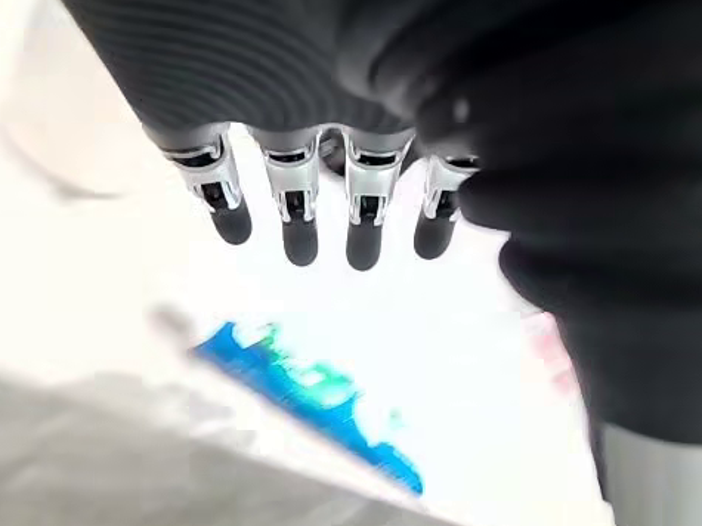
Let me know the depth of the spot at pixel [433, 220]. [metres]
I'd say 0.170 metres.

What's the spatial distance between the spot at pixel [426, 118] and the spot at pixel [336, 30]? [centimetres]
The distance is about 1.7 centimetres.

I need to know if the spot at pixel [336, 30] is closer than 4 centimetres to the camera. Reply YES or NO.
NO

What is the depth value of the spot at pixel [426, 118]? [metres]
Looks like 0.069 metres.

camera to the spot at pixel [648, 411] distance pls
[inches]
Its depth is about 2.6 inches.

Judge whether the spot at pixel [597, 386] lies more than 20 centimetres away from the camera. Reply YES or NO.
NO

